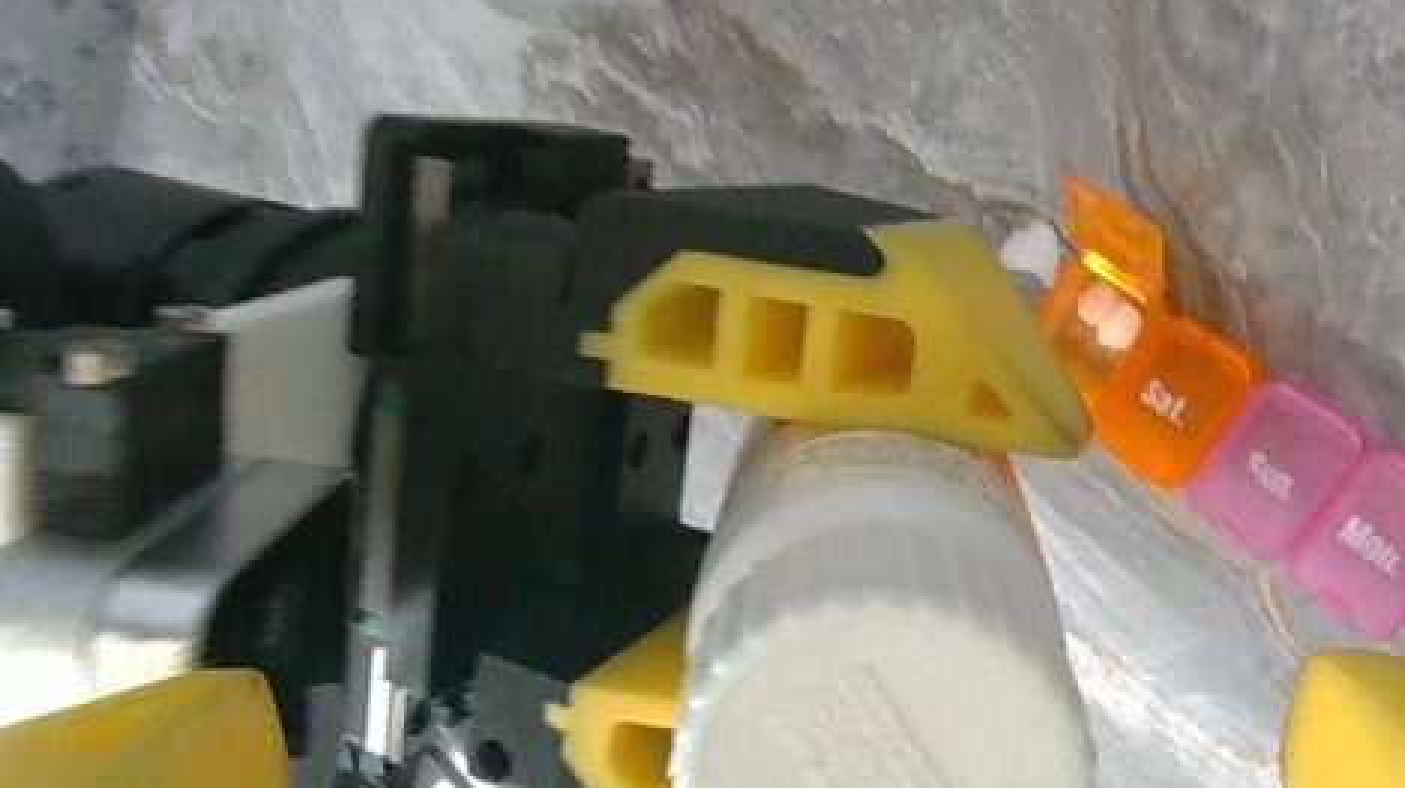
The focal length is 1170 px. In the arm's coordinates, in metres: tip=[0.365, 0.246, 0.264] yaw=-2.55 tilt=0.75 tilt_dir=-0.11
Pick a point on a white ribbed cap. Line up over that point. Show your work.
White ribbed cap: at (882, 750)
Going straight down, the gripper lands at: (886, 662)
Error right in the image ≈ -0.002 m
Error up in the image ≈ -0.010 m
Image right, in the arm's axes = (cos(yaw), sin(yaw)) = (cos(-2.55), sin(-2.55)) = (-0.830, -0.558)
Image up, in the arm's axes = (-sin(yaw), cos(yaw)) = (0.558, -0.830)
Move = error right × image right + error up × image up = -0.002 × (-0.830, -0.558) + (-0.010) × (0.558, -0.830) = (-0.004, 0.009) m
New position = tip + move = (0.365, 0.246) + (-0.004, 0.009) = (0.361, 0.255) m
Distance to move = √((-0.004)² + 0.009²) = 0.010 m
Already lined up (within 0.02 m)? 0.010 < 0.02, so yes
